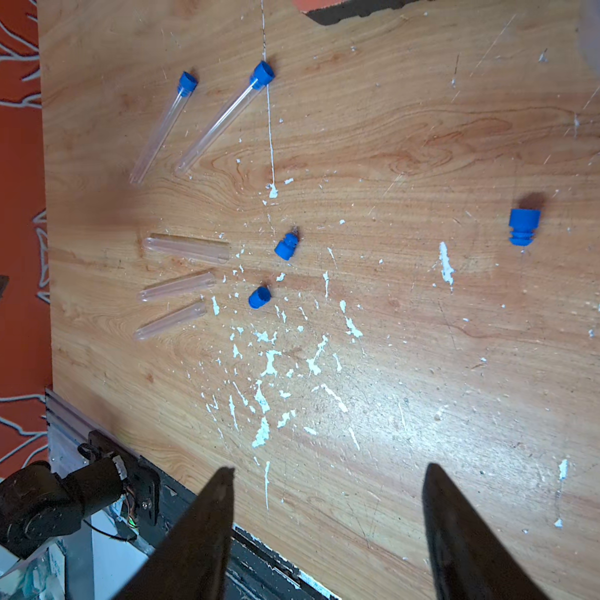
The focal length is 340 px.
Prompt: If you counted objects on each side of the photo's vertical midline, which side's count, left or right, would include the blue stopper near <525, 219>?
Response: Right

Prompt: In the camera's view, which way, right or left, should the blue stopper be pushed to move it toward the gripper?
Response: Left

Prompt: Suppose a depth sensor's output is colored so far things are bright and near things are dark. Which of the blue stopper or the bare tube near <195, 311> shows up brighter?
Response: The bare tube

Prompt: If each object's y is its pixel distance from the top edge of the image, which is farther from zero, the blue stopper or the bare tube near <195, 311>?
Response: The bare tube

